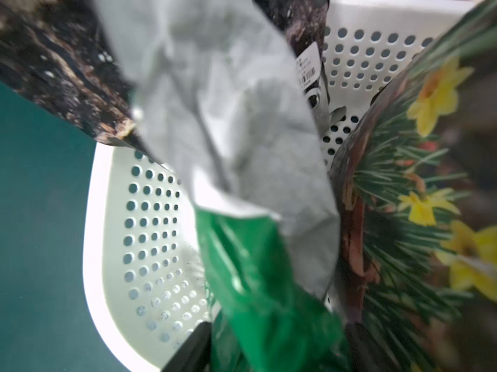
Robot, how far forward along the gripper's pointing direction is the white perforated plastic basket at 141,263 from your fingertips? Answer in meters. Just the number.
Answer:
0.074
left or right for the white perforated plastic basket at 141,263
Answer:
left
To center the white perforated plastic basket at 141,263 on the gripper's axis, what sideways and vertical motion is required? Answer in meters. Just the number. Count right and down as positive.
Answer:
[-0.100, 0.027]
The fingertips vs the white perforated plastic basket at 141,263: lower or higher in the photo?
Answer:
lower
